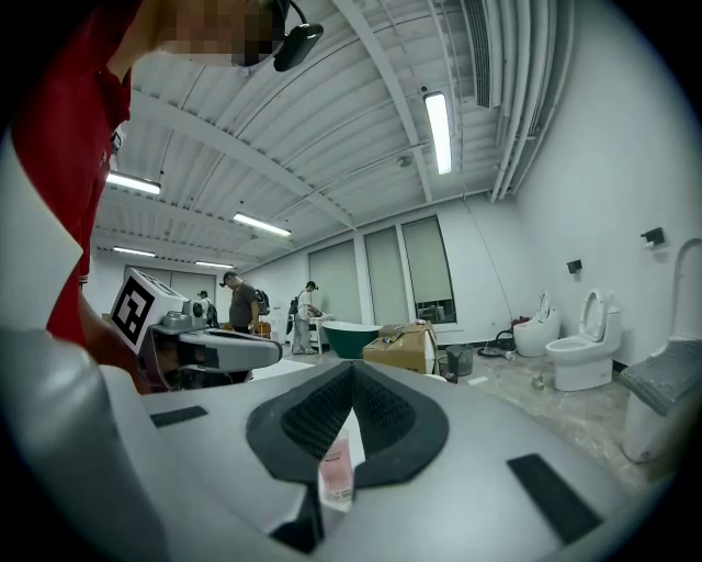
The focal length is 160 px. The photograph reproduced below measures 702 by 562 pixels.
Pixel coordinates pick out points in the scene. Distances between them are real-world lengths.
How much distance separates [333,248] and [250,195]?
2346 mm

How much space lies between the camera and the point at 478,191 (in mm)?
2446

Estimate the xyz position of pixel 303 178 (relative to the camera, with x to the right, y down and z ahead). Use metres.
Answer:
(-0.760, -1.609, 2.344)

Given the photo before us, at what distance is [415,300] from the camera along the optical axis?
10.814ft

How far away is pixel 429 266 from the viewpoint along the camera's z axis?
320.4 cm

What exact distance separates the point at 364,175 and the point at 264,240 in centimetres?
290.7

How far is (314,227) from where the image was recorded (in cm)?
404.1

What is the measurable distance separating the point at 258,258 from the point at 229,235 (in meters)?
1.851

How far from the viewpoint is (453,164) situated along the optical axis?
211.2 cm

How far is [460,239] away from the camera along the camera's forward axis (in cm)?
283.1

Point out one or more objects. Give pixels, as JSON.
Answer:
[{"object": "pink bottle", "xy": [336, 467]}]

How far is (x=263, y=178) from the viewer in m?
2.180

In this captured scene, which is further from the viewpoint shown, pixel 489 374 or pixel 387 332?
pixel 387 332

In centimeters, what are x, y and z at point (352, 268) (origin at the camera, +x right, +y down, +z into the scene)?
(3.3, -27.6, 399.5)

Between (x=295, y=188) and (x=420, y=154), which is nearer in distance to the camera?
(x=420, y=154)

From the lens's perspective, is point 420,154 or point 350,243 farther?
point 350,243

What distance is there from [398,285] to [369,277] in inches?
28.25

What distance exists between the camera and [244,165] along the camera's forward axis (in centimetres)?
184.0
